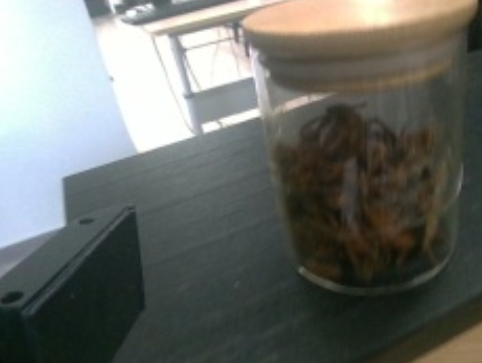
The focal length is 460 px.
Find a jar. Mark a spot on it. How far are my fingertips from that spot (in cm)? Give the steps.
Where the fingertips would meet: pixel (333, 227), depth: about 11.4 cm
Jar: pixel (359, 49), depth: about 11.1 cm
Forward = object depth - fingertip depth = 11.1 - 11.4 = -0.3 cm
Right of the fingertips: about 0.6 cm
Down from the fingertips: about -4.3 cm
Straight-line distance = sqrt(forward^2 + right^2 + down^2) = sqrt((-0.3)^2 + 0.6^2 + (-4.3)^2) = 4.4 cm
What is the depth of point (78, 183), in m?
0.258
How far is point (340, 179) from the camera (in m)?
0.132
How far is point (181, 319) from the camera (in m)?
0.155
